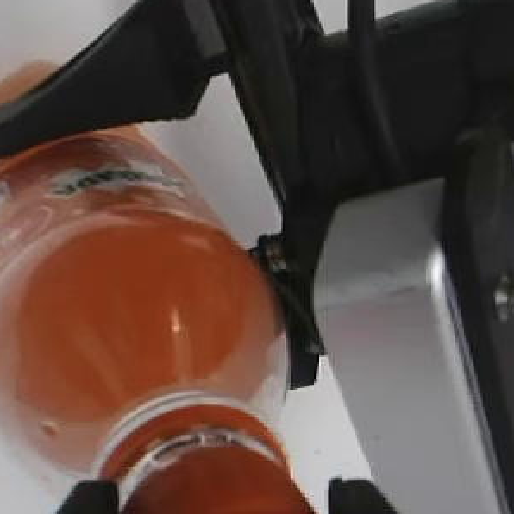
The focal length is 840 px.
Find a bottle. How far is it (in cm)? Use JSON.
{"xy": [130, 356], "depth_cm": 14.1}
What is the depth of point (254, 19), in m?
0.167
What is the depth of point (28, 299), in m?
0.147
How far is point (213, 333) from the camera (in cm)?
14.7
